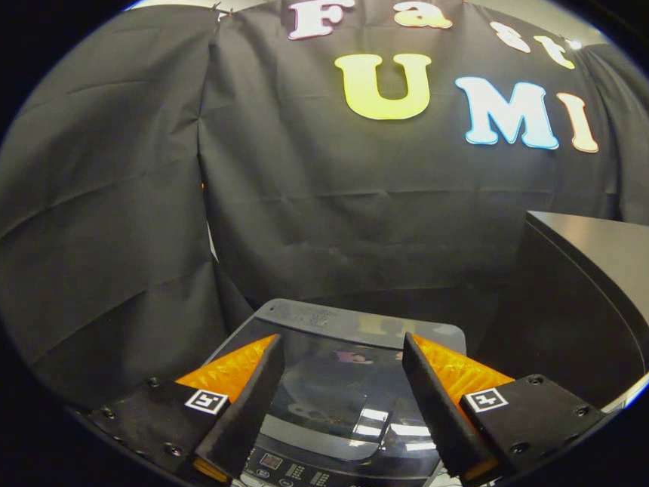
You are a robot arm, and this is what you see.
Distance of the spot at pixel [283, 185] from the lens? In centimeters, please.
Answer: The camera is 80.2 cm from the spot at pixel [283, 185].
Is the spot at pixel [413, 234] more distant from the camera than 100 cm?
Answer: No.
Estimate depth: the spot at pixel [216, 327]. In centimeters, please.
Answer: The depth is 78.7 cm.
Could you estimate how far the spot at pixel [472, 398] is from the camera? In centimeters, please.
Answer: Maybe 6.0 cm.
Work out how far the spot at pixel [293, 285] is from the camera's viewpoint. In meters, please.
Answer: It's 0.901 m away.
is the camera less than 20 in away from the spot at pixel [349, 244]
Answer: No.
